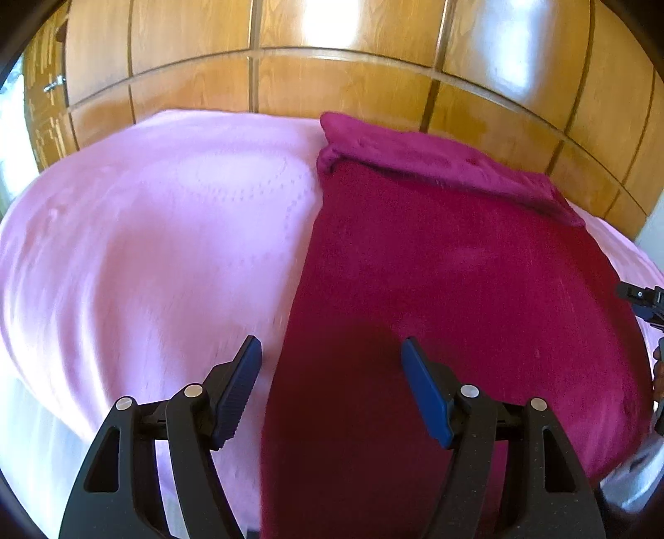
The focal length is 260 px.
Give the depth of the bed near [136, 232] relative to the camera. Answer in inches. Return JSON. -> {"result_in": 7}
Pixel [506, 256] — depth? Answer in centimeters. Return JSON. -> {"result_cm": 17}
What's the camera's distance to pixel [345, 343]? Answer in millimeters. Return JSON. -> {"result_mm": 121}
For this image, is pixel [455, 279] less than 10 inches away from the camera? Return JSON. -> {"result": true}
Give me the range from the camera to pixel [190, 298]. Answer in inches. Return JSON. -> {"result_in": 5}
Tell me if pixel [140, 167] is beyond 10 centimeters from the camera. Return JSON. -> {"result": true}
